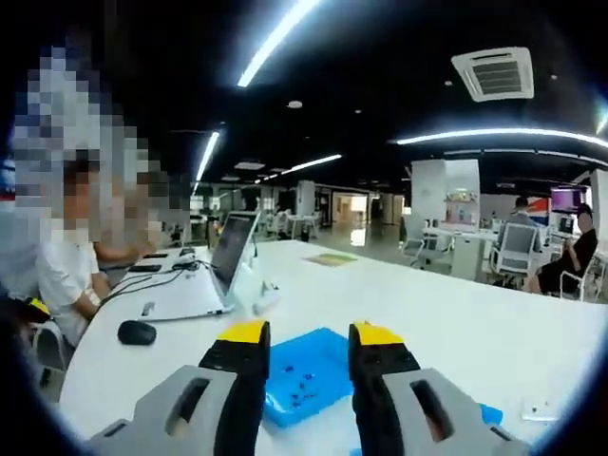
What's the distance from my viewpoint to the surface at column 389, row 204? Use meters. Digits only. 4.59
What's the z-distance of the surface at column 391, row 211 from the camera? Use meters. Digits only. 4.61
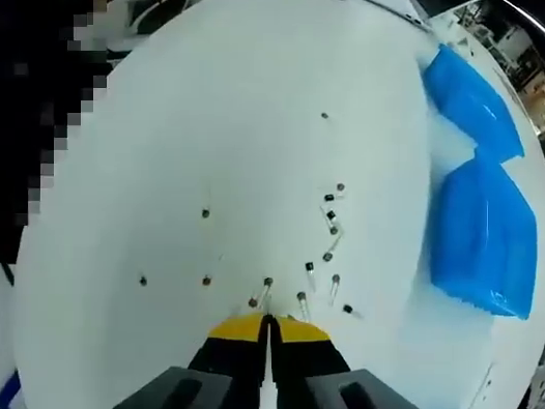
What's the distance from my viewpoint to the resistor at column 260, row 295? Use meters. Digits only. 0.12
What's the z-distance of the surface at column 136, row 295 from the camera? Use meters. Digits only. 0.11
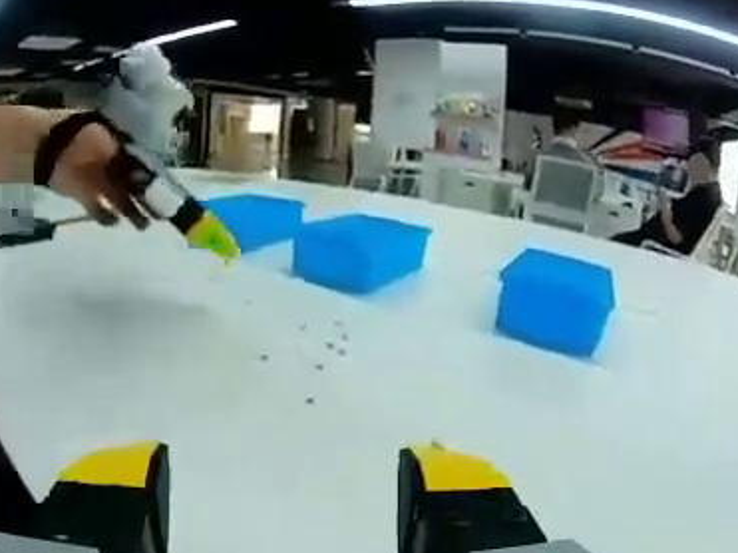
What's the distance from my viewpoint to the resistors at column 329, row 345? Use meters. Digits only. 0.34
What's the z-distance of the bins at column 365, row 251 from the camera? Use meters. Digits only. 0.45
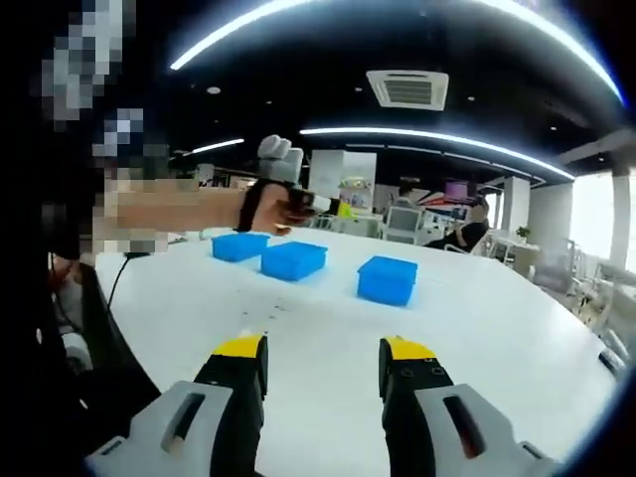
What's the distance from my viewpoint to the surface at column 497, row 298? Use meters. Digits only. 0.41
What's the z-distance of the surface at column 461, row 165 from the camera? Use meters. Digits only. 4.12
